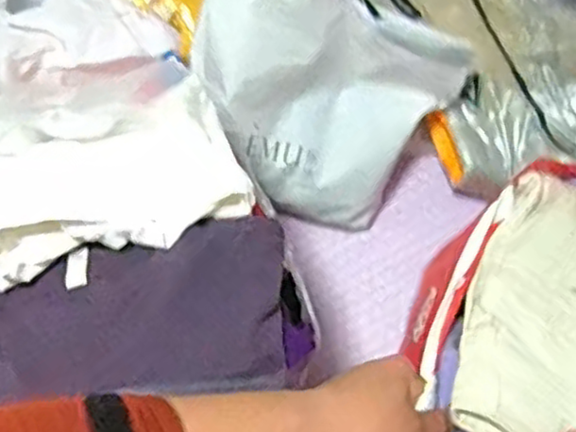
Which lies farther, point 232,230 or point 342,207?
point 342,207

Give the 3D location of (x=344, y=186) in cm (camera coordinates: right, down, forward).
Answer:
(6.4, -3.4, 80.0)

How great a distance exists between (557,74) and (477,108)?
0.362 ft

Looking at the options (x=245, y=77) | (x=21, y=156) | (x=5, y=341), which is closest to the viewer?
(x=5, y=341)

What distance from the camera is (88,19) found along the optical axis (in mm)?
736

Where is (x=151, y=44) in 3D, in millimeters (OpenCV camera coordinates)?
(-147, -185, 746)

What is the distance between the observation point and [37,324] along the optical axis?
51.5cm

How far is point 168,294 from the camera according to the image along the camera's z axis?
51.8 centimetres

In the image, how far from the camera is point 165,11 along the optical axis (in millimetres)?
832

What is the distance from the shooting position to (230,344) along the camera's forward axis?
1.692 ft

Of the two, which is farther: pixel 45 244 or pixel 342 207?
pixel 342 207

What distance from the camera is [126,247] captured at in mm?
539

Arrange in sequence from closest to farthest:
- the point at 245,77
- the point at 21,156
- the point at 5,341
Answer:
the point at 5,341 < the point at 21,156 < the point at 245,77

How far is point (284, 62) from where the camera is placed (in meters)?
0.755

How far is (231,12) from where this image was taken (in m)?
0.745

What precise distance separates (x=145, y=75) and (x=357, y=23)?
25.2cm

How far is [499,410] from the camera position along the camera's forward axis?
1.359ft

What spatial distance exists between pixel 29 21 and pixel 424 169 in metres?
0.497

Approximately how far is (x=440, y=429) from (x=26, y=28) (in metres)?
0.549

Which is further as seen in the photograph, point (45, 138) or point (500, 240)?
point (45, 138)

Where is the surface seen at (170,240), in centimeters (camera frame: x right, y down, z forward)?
(-9.2, 1.9, 54.5)

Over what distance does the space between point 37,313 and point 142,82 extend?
0.749 ft

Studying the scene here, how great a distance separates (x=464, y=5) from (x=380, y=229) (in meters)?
0.316
